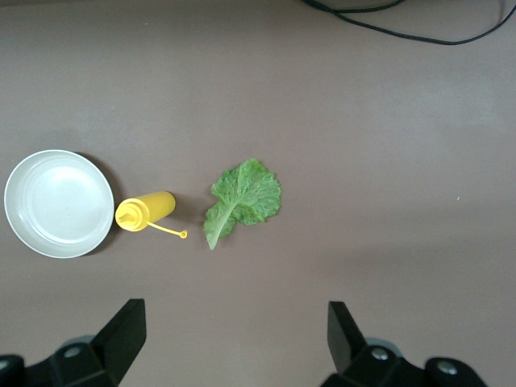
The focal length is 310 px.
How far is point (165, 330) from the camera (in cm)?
60.9
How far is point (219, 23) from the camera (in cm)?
54.2
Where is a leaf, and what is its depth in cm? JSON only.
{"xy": [247, 191], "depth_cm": 55.7}
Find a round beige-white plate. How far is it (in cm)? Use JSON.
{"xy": [58, 195], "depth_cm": 57.3}
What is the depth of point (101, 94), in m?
0.558
